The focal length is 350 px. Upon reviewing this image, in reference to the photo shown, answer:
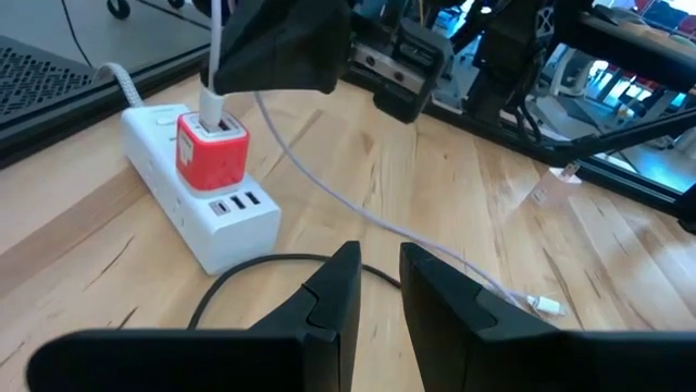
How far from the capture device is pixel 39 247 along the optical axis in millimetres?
191

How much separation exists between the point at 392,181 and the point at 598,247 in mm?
253

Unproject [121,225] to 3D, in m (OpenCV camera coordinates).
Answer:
(-0.143, 0.016, 0.218)

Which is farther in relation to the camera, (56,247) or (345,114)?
(345,114)

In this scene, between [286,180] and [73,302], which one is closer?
[73,302]

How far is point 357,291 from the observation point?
0.082 meters

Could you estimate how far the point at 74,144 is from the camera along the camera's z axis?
0.257m

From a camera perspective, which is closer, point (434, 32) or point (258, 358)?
point (258, 358)

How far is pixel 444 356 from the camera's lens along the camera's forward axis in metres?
0.071

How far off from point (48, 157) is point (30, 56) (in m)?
0.506

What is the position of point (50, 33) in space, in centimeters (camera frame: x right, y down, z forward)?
(-142.8, -79.1, 166.0)

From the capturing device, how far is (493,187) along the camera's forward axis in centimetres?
42.6

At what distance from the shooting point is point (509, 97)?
1.700ft

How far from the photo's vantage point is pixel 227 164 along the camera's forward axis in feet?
0.657

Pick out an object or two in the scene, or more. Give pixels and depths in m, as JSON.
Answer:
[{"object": "red charger", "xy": [212, 155], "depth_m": 0.190}, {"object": "plug", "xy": [213, 107], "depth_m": 0.186}, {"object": "white power strip", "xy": [218, 222], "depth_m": 0.193}]

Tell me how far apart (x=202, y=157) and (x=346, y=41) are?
0.105m

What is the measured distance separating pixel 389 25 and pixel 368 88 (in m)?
0.331

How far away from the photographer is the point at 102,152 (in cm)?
26.0
